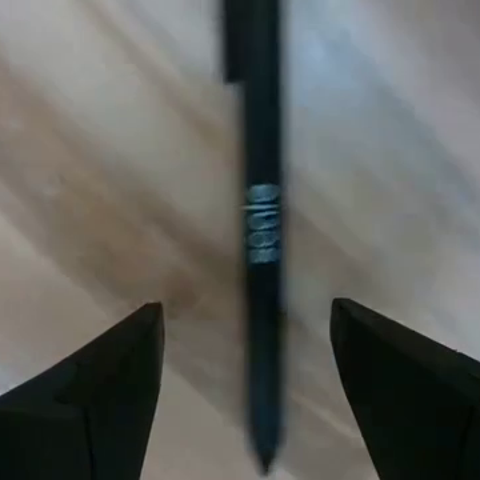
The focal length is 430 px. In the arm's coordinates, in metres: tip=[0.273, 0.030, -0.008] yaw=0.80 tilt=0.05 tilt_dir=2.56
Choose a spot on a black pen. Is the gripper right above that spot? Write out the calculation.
Black pen: at (262, 227)
Going straight down, the gripper lands at: (245, 316)
Error right in the picture: about 0.004 m
Error up in the picture: about 0.025 m
Picture right, in the arm's axes = (cos(yaw), sin(yaw)) = (cos(0.80), sin(0.80)) = (0.697, 0.717)
Picture up, in the arm's axes = (-sin(yaw), cos(yaw)) = (-0.717, 0.697)
Move = error right * picture right + error up * picture up = 0.004 * (0.697, 0.717) + 0.025 * (-0.717, 0.697) = (-0.015, 0.020) m
Target = tip + move = (0.273, 0.030) + (-0.015, 0.020) = (0.258, 0.050) m
Distance to move = sqrt((-0.015)^2 + 0.020^2) = 0.025 m
Lined up (within 0.02 m)? 0.025 >= 0.02, so no
